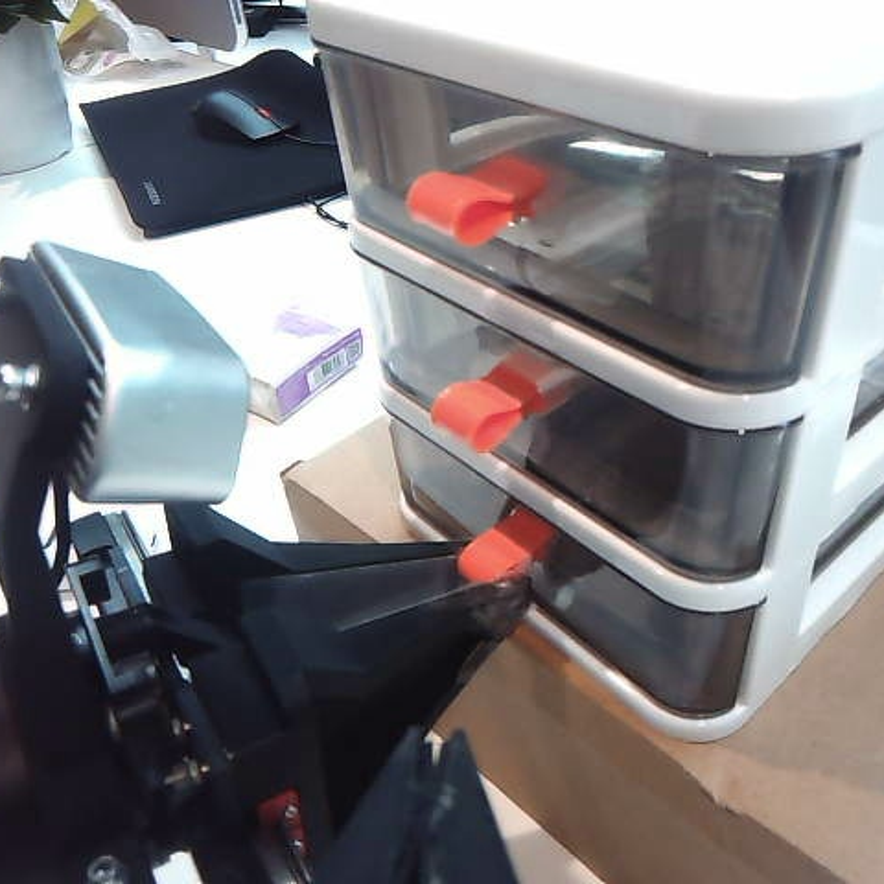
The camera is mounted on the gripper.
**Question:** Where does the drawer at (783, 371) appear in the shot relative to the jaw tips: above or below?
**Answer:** above

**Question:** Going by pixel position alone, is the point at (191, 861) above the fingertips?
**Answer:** no

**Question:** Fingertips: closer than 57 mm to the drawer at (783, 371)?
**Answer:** no

